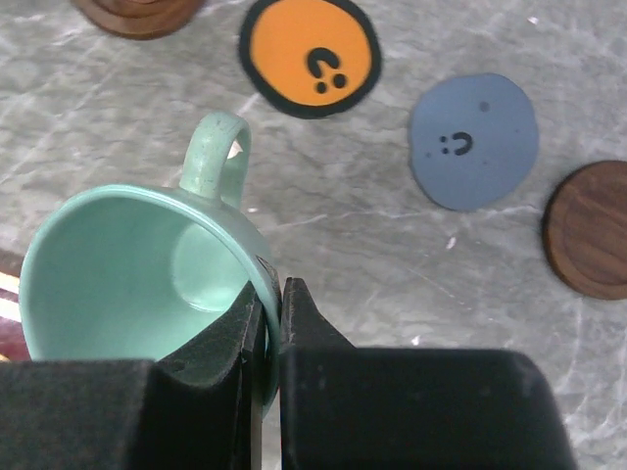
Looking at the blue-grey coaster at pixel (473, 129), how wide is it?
About 8.3 centimetres.
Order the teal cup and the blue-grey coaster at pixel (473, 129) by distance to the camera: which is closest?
The teal cup.
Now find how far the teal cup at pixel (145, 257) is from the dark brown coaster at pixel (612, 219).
About 28.4 centimetres.
